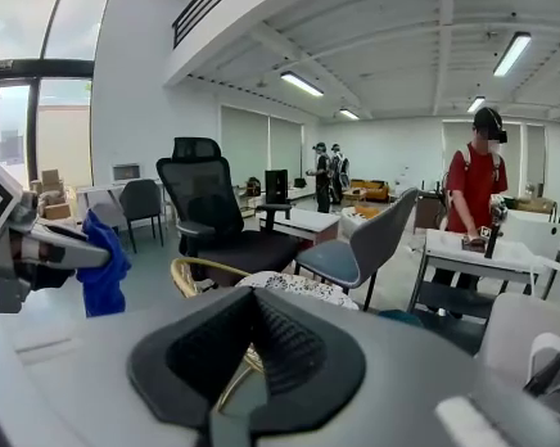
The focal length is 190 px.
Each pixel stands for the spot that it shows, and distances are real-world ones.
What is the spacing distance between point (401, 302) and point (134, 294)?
217.2cm

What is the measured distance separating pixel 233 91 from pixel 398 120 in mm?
3994

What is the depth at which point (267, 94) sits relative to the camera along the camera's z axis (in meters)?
3.882

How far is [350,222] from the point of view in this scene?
297.5 cm

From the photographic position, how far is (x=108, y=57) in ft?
5.108

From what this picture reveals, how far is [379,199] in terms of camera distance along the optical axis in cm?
537.7

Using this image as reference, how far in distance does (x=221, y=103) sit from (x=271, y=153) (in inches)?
77.07

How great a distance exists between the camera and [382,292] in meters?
1.706

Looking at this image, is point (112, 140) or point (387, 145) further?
point (387, 145)

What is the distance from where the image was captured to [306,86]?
2682mm

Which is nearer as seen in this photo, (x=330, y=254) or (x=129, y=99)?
(x=330, y=254)

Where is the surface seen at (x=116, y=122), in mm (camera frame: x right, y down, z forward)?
(-2453, -1476, 2051)

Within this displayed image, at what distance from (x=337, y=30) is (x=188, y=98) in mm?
2647

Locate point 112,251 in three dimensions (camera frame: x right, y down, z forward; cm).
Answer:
(-20.6, 4.2, 19.1)

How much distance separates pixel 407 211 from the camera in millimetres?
764

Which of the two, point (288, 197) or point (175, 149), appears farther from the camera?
point (288, 197)

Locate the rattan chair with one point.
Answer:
(207, 278)

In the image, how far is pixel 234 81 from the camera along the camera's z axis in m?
3.066
